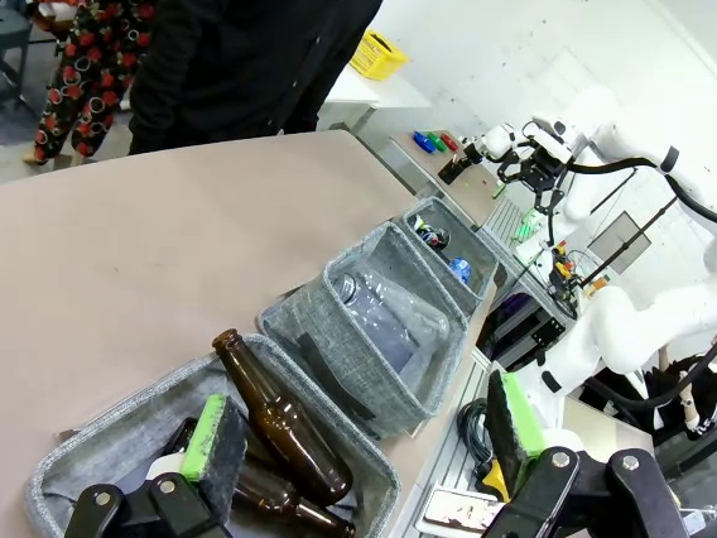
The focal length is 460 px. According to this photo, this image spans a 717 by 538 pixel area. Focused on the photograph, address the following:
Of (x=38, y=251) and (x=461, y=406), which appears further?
(x=461, y=406)

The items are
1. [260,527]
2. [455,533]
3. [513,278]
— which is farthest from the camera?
[513,278]

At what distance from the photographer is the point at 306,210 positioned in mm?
810

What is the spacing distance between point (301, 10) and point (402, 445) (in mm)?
774

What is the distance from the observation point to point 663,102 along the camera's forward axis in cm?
232.9

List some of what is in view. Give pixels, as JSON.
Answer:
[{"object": "bottle bin", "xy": [87, 450]}]

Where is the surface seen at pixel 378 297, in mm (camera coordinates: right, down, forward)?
(33, 47, 764)

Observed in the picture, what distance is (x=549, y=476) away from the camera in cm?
8.9

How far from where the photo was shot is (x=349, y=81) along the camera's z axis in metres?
1.94

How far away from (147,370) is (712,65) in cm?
327.8

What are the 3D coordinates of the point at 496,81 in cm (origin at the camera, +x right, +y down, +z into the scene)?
(94.3, -126.7, 283.9)

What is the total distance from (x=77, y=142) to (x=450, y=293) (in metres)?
1.43

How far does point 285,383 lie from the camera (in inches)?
17.78

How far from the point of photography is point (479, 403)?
0.96m

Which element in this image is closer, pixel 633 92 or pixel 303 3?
pixel 303 3

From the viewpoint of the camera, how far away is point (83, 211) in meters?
0.48

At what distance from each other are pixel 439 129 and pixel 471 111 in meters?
0.27

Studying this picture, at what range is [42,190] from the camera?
457 millimetres
